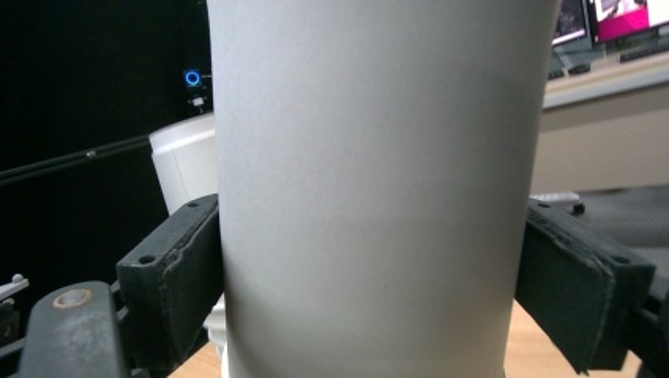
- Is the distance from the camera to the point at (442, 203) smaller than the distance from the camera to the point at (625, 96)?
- Yes
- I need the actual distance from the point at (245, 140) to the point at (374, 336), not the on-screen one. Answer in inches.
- 1.8 inches
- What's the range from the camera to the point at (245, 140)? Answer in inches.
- 2.6 inches
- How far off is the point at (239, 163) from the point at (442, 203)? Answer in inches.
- 1.6 inches
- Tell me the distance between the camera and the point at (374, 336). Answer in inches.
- 2.6 inches
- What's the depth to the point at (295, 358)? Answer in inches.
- 2.8 inches
